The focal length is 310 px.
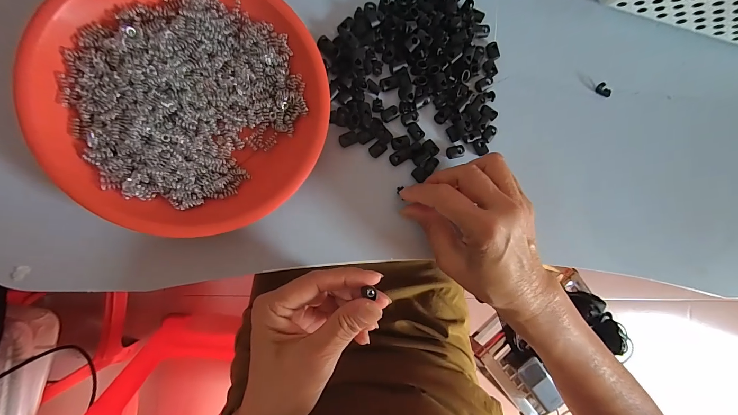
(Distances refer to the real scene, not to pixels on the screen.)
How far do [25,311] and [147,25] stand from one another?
19.64 inches

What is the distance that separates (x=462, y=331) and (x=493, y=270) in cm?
23.0

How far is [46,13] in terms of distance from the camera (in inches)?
8.18

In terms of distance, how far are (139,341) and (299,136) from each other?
883 millimetres

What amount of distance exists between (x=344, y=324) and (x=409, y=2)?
272 mm

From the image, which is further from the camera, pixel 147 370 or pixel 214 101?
pixel 147 370

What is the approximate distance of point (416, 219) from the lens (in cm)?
27.1

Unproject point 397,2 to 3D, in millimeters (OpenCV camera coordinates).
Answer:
(25, -179, 276)

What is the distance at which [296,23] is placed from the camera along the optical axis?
24.0 centimetres

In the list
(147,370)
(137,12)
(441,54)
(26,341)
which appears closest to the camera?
(137,12)

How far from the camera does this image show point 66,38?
0.697 ft

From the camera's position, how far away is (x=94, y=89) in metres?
0.217

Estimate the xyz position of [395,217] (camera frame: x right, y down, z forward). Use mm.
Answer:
(24, 9, 278)

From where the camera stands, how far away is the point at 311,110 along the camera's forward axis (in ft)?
0.809

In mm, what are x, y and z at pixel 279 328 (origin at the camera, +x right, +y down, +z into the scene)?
(-59, 80, 208)

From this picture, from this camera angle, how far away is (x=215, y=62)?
23.9 cm

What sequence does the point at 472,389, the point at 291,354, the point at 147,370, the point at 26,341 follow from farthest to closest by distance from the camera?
1. the point at 147,370
2. the point at 26,341
3. the point at 472,389
4. the point at 291,354

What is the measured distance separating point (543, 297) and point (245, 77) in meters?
0.291

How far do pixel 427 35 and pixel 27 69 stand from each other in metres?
0.285

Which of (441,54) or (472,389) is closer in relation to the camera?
(441,54)

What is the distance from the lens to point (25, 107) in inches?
7.93

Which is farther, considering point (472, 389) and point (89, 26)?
point (472, 389)

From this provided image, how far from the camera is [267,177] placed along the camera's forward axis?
246mm
